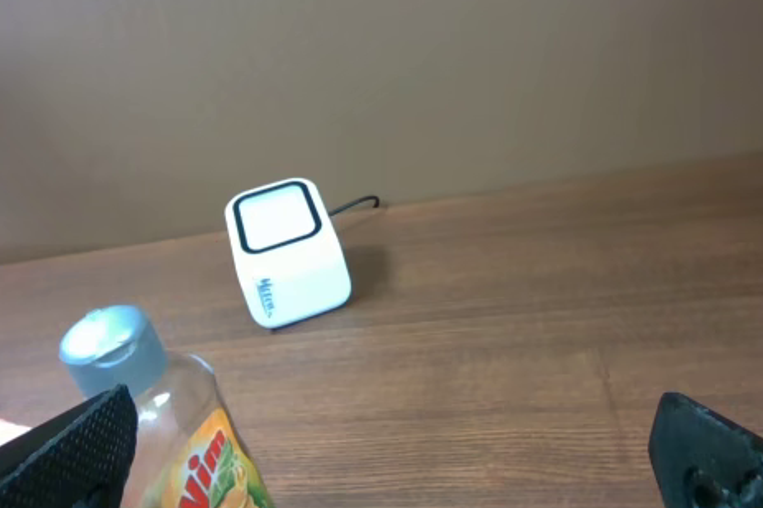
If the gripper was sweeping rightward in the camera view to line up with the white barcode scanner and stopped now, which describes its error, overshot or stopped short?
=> Overshot
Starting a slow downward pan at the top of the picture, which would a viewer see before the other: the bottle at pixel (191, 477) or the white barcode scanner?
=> The white barcode scanner
